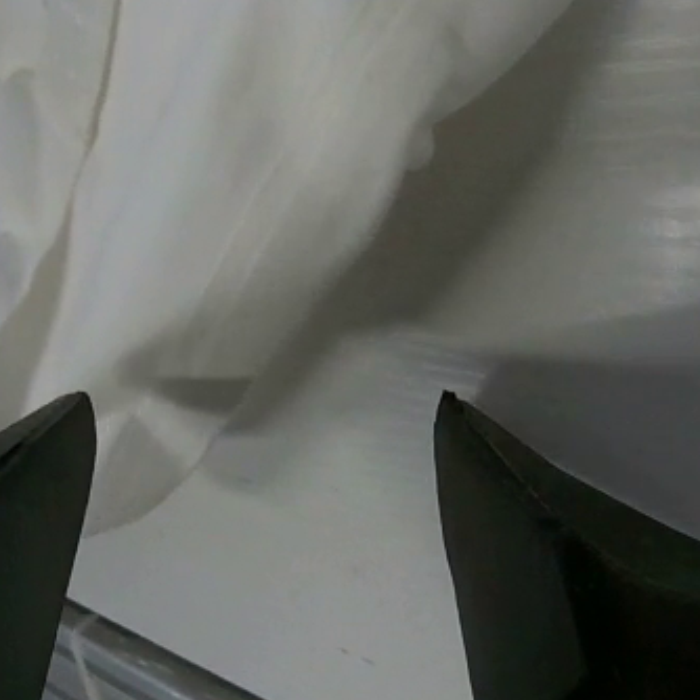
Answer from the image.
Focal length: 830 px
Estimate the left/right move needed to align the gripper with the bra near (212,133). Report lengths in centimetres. 0.7 cm to the left.
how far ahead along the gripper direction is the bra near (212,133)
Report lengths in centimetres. Approx. 1.8 cm.
